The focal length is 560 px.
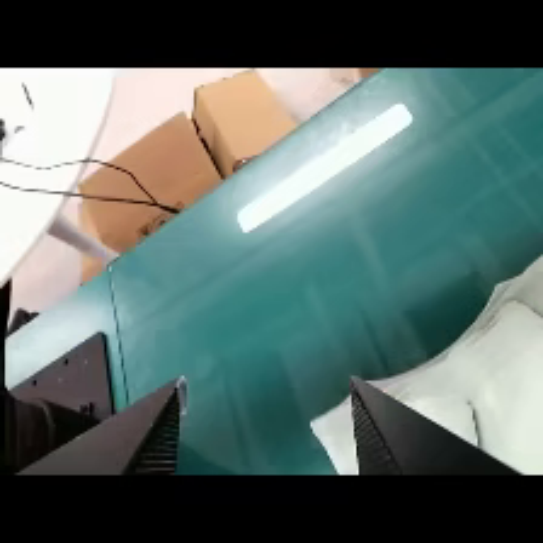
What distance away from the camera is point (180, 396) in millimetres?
158

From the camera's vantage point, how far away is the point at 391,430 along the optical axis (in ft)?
0.411

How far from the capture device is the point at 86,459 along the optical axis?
108mm

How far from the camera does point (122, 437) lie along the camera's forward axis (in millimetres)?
119

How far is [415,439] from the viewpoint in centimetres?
11.7

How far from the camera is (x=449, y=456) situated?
4.27 inches

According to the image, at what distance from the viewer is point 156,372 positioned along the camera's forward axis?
1.739 feet

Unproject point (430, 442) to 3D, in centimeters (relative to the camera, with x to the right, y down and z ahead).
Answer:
(4.0, 2.9, 11.5)

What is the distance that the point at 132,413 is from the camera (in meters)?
0.132

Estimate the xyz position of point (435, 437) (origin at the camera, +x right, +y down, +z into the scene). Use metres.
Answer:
(0.042, 0.029, 0.118)

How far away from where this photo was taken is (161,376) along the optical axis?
52.3cm
